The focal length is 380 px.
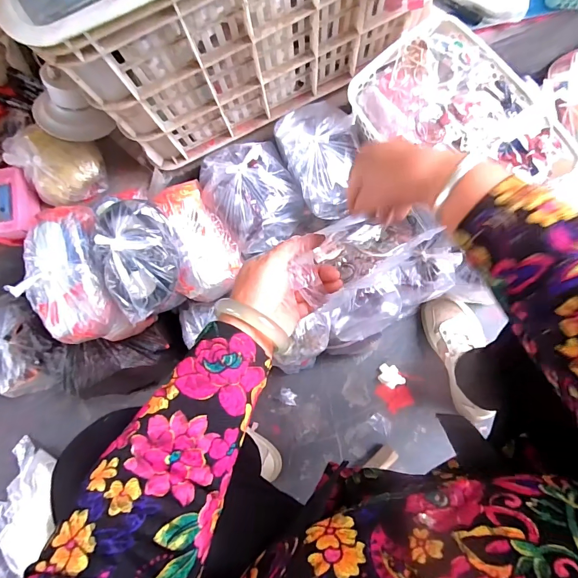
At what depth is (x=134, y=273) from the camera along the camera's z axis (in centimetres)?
53.0

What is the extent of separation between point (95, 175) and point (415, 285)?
21.63 inches

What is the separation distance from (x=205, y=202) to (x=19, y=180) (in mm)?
312

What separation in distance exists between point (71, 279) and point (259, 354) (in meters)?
0.349

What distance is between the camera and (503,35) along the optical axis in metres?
0.621

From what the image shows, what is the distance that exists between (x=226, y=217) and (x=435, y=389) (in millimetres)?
515

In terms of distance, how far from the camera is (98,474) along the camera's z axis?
270 millimetres

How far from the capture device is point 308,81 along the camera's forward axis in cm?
58.5

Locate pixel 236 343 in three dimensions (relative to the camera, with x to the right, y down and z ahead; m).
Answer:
(-0.043, 0.044, 0.304)

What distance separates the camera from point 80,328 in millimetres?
532

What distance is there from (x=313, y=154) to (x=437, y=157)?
11.32 inches

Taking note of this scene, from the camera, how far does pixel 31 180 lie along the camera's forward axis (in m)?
0.608

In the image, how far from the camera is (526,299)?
27.1cm

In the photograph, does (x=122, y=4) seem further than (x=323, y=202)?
No

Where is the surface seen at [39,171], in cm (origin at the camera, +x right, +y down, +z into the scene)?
(-39.2, -18.4, 59.5)

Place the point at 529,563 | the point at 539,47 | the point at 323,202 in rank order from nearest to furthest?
the point at 529,563
the point at 323,202
the point at 539,47

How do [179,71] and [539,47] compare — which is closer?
[179,71]

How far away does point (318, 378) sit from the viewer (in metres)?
0.748

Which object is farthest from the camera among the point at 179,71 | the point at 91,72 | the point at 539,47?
the point at 539,47

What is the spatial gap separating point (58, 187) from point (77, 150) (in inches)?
2.66

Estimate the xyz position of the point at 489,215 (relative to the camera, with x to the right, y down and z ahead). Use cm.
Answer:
(14.3, -5.2, 26.9)

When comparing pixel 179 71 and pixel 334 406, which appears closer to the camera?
pixel 179 71

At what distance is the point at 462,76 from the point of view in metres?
0.519
